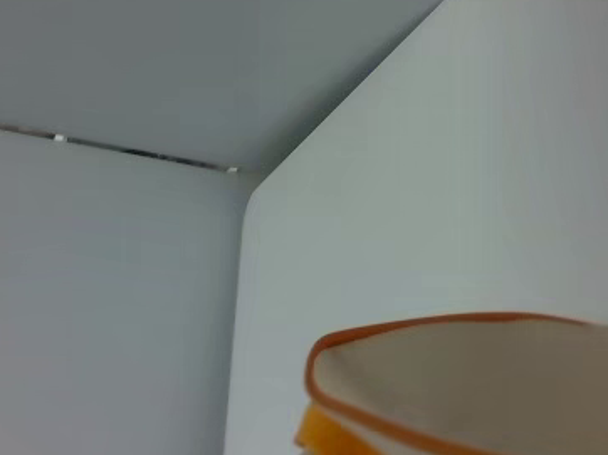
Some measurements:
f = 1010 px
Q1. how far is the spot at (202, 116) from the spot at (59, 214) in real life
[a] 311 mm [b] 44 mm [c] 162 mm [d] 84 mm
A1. [c]

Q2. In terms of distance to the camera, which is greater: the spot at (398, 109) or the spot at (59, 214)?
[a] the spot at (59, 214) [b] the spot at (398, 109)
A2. [a]

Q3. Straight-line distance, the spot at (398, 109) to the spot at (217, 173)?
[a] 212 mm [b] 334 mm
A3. [b]

